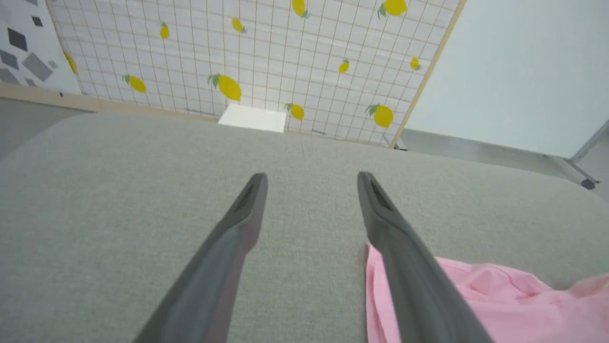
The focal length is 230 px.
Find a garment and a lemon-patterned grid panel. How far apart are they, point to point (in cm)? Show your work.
Garment: pixel (476, 295), depth ~ 21.1 cm
Lemon-patterned grid panel: pixel (238, 62), depth ~ 77.5 cm
Offset in the image plane ~ 59.4 cm
Depth offset = 77.5 - 21.1 = 56.4 cm
Distance = sqrt(offset in the image plane**2 + depth offset**2) = sqrt(59.4**2 + 56.4**2) = 81.9 cm
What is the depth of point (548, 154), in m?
1.242
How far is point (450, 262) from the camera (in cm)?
24.1
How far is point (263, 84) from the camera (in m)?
0.821
